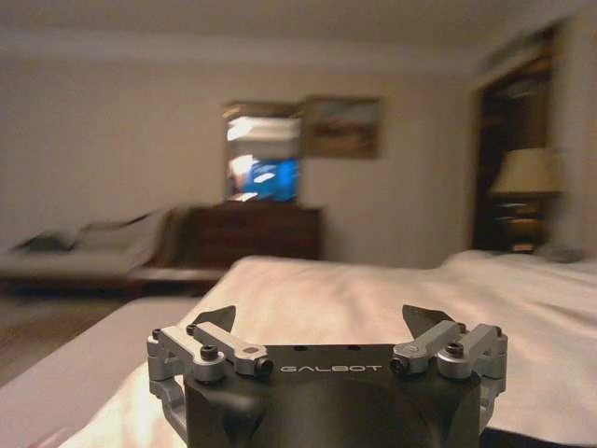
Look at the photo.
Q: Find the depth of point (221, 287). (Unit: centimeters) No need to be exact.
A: 126 centimeters.
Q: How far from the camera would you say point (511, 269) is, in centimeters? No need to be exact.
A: 136 centimeters.
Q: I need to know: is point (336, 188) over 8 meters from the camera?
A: No.
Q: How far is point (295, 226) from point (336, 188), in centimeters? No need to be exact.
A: 75 centimeters.
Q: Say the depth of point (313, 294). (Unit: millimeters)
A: 1151 millimeters.
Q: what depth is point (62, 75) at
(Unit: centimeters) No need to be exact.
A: 343 centimeters.
